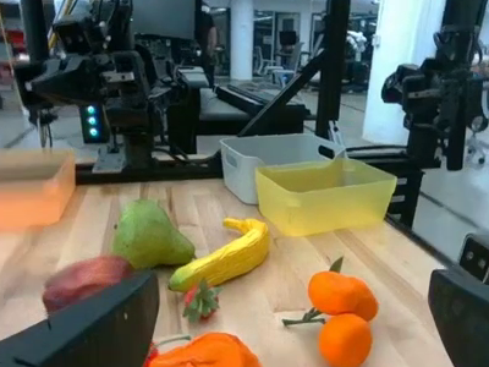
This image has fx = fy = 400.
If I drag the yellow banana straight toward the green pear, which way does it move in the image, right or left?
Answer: left
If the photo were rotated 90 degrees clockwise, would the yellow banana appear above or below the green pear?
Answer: below
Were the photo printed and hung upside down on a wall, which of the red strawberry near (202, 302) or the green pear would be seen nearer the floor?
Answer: the green pear
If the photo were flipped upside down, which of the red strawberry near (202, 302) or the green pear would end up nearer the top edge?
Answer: the red strawberry
